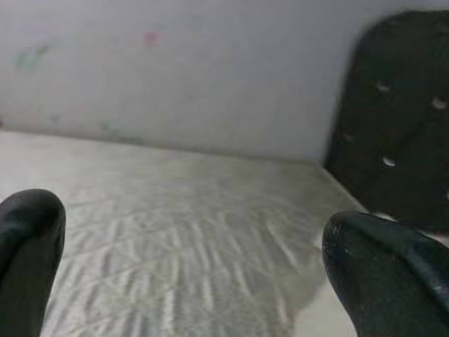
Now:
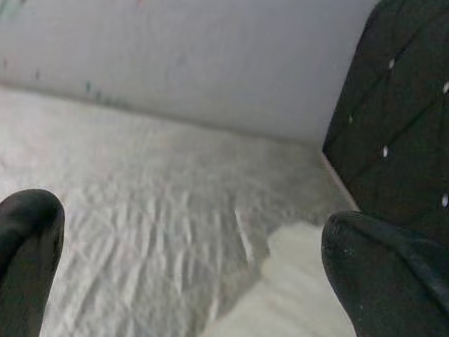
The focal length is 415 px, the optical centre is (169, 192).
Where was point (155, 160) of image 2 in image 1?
[184, 187]
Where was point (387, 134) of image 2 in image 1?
[387, 147]
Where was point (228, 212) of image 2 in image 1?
[263, 227]
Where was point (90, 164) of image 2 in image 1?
[130, 195]
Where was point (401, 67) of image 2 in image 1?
[392, 90]
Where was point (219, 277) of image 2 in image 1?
[276, 281]
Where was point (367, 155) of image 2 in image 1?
[369, 167]
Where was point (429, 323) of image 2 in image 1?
on the gripper
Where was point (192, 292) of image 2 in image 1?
[259, 295]
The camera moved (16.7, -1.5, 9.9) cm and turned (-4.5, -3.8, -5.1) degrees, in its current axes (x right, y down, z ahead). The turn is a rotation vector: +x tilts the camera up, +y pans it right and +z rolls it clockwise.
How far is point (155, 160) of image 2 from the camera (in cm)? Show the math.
Match in image 1: (184, 187)
Lens distortion: small
Corrected for the turn = (184, 187) rotated by (4.5, 3.8, 5.1) degrees = (214, 157)
Shift in x = 214 - 155 = 59 px
Pixels from centre = 214 - 169 = 45 px
Depth = (focal length · move right - pixels from centre · move ahead) / shift = (415 · 16.7 - 45 · 9.9) / 59 = (6930.5 - 445.5) / 59 = 6485 / 59 = 109.9 cm
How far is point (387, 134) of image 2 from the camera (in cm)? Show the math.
Match in image 1: (387, 147)
Lens distortion: small
Corrected for the turn = (387, 147) rotated by (4.5, 3.8, 5.1) degrees = (431, 133)
Shift in x = 431 - 387 = 44 px
Pixels from centre = 431 - 169 = 262 px
Depth = (focal length · move right - pixels from centre · move ahead) / shift = (415 · 16.7 - 262 · 9.9) / 44 = (6930.5 - 2593.8) / 44 = 4336.7 / 44 = 98.6 cm
